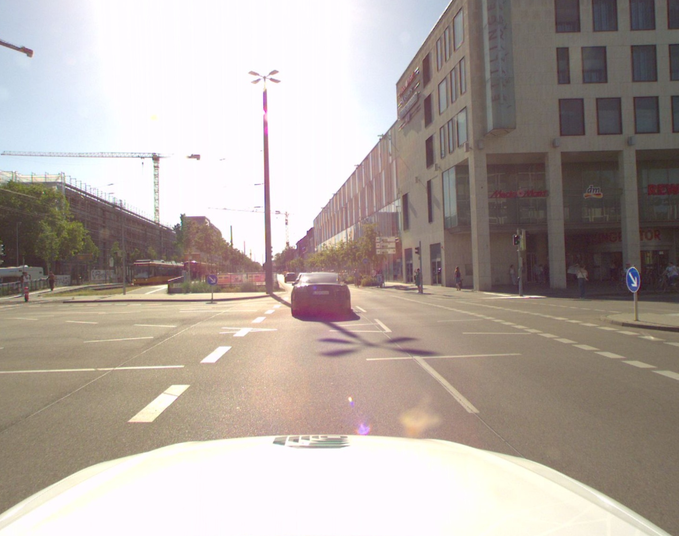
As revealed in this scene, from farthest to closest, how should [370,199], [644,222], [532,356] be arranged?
[370,199] > [644,222] > [532,356]

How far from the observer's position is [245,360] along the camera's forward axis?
24.3ft

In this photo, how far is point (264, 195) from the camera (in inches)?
1202

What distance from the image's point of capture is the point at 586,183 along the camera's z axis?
35.4 meters

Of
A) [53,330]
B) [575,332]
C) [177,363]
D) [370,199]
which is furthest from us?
[370,199]

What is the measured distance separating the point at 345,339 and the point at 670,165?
36.9m

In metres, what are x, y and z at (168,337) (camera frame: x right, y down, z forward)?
(-3.89, 1.56, 10.02)

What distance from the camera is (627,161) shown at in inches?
1269

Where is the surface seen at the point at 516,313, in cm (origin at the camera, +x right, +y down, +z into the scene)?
(544, 139, 1475)

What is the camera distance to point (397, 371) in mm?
6739

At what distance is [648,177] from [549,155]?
31.5 feet

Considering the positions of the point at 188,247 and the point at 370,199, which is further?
the point at 370,199

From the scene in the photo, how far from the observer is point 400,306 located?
18433mm

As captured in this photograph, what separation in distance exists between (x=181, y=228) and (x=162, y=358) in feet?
96.1

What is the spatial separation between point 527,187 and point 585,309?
21.8 m

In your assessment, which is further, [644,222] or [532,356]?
[644,222]

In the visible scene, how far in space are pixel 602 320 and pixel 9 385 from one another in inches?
510

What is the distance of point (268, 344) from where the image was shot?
9.03 metres

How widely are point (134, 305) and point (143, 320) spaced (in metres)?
8.19

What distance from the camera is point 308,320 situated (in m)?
13.2

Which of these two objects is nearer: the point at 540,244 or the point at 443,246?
the point at 443,246

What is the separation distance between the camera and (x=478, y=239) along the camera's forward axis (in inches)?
1220

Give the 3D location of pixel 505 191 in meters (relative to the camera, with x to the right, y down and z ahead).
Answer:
(12.20, -5.69, 34.98)
